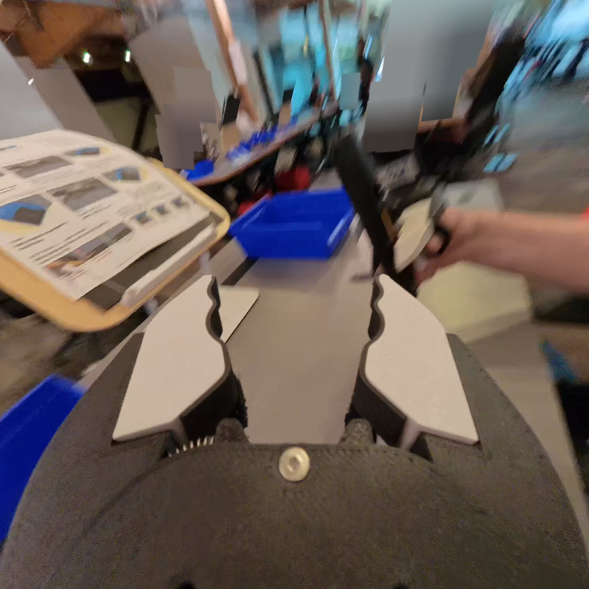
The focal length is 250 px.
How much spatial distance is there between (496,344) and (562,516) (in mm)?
368

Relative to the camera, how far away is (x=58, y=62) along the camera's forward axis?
4932mm

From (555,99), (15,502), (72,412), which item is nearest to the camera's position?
(72,412)

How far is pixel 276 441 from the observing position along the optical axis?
1.054 ft

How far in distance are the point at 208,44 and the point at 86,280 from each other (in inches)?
268.38

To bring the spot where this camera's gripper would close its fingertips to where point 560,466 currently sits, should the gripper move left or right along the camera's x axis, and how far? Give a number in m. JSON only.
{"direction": "right", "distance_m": 0.248}

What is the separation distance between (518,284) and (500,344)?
0.443ft

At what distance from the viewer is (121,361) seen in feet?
0.25

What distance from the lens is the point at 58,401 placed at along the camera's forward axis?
39.0cm

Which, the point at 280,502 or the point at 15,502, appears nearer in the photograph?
the point at 280,502

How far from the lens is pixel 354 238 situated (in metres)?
0.66

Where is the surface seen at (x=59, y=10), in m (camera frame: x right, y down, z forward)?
(-3.984, -4.799, 4.181)

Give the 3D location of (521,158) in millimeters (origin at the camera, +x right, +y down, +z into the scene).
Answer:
(2301, -1381, 2503)

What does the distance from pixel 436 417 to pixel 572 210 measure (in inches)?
99.90

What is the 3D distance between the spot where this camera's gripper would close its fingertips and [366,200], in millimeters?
109

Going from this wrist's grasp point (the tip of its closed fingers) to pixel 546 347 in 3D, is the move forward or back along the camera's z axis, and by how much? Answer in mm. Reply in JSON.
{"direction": "forward", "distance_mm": 174}

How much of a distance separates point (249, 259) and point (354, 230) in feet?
1.02

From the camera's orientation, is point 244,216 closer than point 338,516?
No

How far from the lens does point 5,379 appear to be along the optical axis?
78.89 inches

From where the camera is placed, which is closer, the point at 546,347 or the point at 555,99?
the point at 546,347

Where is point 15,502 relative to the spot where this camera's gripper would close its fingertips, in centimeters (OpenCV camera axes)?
(-39.8, 30.7, 20.9)

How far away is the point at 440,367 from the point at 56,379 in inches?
20.89

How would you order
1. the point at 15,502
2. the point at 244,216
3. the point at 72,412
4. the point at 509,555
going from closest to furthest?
the point at 509,555
the point at 72,412
the point at 15,502
the point at 244,216

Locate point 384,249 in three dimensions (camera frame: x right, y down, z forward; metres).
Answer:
(0.082, -0.041, 0.227)

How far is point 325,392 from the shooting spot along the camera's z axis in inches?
13.86

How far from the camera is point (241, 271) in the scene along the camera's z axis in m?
0.69

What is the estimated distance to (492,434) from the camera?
0.189ft
